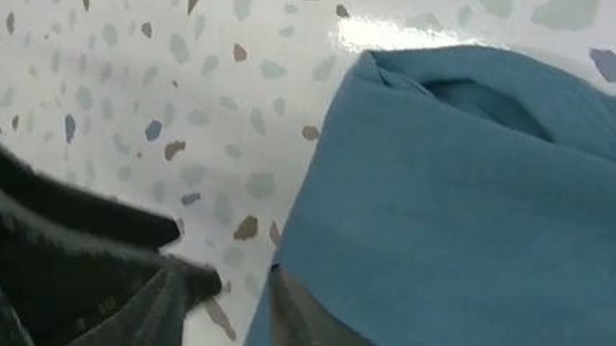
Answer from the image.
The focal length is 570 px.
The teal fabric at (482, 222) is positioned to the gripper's right.
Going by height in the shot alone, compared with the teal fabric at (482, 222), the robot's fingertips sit lower.
